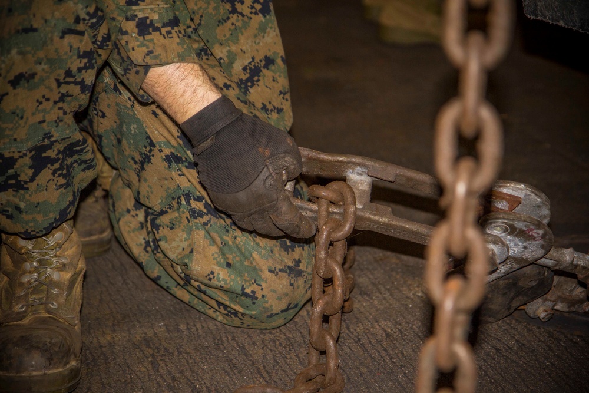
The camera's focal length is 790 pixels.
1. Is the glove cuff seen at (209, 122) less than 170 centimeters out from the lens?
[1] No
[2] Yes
2
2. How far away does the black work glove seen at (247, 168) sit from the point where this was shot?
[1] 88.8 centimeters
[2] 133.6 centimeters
1
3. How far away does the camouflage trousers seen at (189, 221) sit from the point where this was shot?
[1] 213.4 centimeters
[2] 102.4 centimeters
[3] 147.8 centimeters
2
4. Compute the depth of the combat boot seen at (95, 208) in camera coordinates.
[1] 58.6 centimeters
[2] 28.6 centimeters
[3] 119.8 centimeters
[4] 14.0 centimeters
3
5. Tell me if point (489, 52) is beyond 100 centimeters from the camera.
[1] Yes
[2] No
2
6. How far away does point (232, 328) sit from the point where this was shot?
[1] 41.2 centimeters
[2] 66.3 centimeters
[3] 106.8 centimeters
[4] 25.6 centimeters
3
